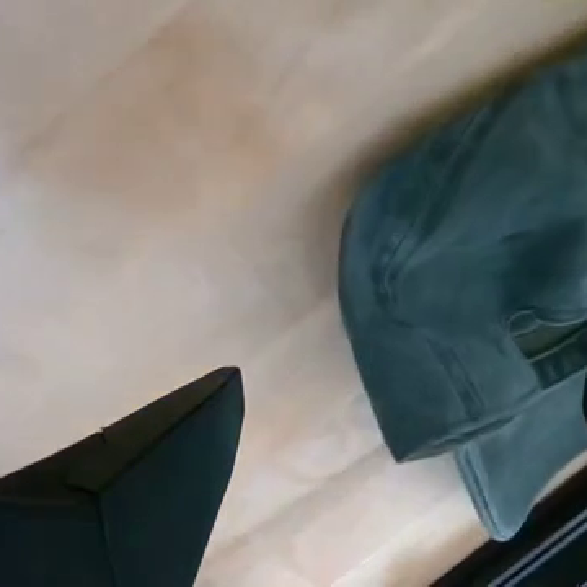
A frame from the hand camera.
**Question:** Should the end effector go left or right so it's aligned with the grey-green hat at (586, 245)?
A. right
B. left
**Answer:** A

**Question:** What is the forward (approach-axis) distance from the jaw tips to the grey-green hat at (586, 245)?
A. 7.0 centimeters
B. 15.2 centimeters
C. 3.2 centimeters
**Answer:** A

